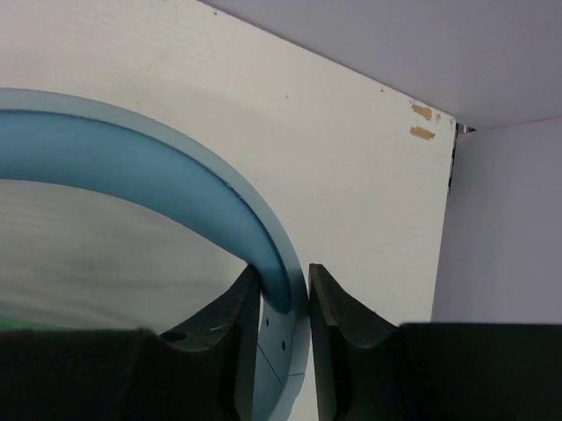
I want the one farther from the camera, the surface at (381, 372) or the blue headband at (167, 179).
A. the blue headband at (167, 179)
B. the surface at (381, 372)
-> A. the blue headband at (167, 179)
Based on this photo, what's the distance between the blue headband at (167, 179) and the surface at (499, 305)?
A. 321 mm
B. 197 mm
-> A. 321 mm
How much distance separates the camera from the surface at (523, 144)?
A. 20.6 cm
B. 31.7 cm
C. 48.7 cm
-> B. 31.7 cm
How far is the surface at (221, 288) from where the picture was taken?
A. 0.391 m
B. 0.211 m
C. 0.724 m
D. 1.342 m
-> B. 0.211 m
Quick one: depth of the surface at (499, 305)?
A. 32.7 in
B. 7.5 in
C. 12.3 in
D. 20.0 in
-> C. 12.3 in
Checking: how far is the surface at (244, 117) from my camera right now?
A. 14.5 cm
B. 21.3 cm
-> B. 21.3 cm
